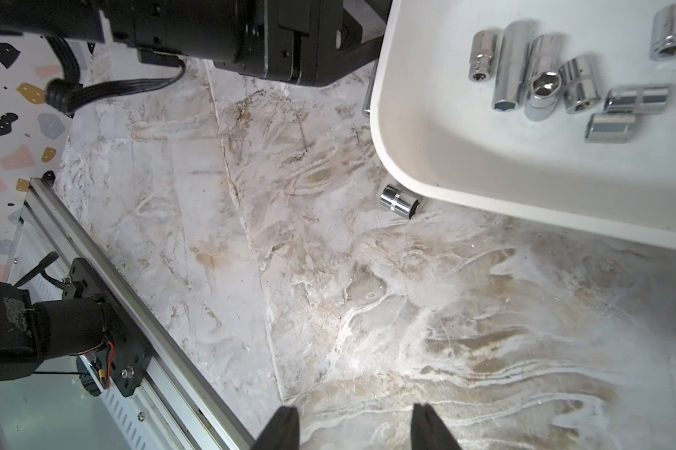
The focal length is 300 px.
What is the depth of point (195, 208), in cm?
33.6
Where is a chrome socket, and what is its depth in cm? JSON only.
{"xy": [576, 72], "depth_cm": 18.4}
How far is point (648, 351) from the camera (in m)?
0.171
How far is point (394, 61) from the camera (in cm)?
17.8
